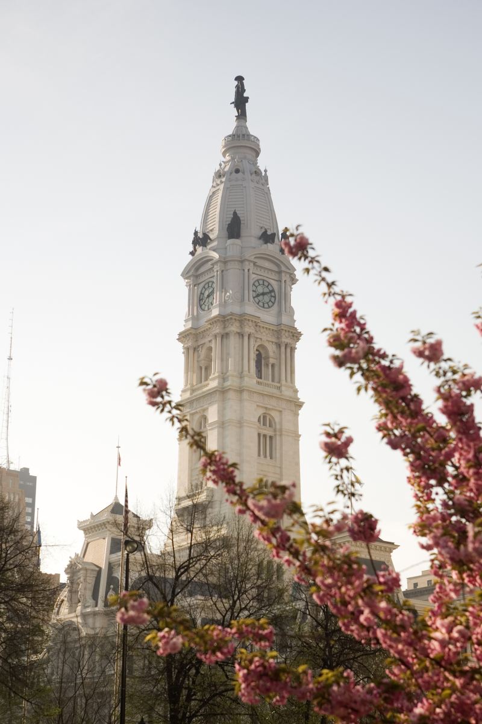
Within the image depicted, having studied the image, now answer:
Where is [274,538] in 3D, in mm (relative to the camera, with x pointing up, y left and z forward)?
(-2354, -447, 12289)

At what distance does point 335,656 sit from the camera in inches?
1384

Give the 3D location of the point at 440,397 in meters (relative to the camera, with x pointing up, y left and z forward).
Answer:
(-0.51, -2.82, 13.05)

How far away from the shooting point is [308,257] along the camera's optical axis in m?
14.4

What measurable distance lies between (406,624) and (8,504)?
1330 inches

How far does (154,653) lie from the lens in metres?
37.7

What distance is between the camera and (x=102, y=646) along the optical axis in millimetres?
65688

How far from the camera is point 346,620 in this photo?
41.7 ft

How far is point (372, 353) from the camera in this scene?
13.3 m

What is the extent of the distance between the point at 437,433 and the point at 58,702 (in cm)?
4138

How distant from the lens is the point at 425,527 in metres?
12.9

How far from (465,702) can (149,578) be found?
2268 centimetres

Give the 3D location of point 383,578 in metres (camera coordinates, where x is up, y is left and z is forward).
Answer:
(-2.96, -1.95, 12.58)

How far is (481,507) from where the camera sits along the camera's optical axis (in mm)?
12859

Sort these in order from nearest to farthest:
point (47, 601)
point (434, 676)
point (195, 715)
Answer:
point (434, 676), point (195, 715), point (47, 601)

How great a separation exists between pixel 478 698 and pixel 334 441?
12.7 feet

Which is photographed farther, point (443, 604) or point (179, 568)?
point (179, 568)

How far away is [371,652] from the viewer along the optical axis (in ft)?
111

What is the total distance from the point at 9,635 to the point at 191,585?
42576 millimetres

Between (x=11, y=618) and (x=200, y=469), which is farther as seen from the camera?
(x=11, y=618)

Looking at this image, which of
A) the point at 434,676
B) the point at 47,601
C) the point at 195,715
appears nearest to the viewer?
the point at 434,676

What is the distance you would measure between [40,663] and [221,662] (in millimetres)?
12551

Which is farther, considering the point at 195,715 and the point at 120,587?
the point at 120,587
